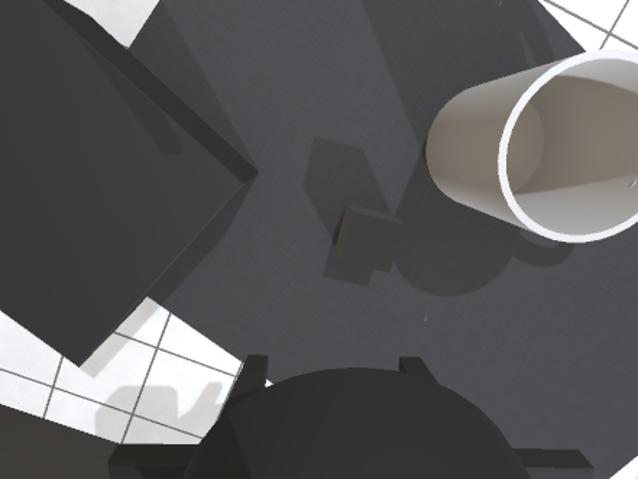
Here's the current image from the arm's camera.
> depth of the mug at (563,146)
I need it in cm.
21.0 centimeters
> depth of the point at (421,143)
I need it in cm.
22.6 centimeters
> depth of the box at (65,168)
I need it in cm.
15.9 centimeters
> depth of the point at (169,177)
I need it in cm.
16.2 centimeters
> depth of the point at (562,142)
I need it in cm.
21.1 centimeters
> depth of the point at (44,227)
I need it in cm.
16.5 centimeters
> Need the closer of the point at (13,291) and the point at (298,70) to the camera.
The point at (13,291)
